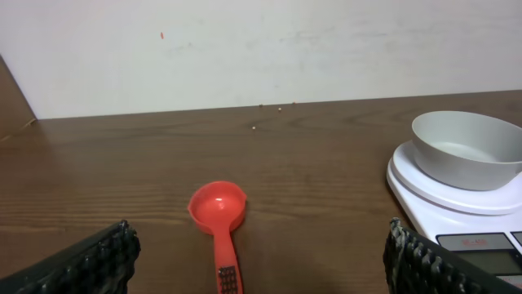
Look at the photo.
The lateral offset of the red scoop near (216,205) from the gripper fingertips is 2.2 inches to the left.
The along-axis distance from the fingertips to the scale near (468,220) works out to 5.4 inches.
Seen from the wrist camera, the scale near (468,220) is offset from the fingertips by 8.2 inches to the right.
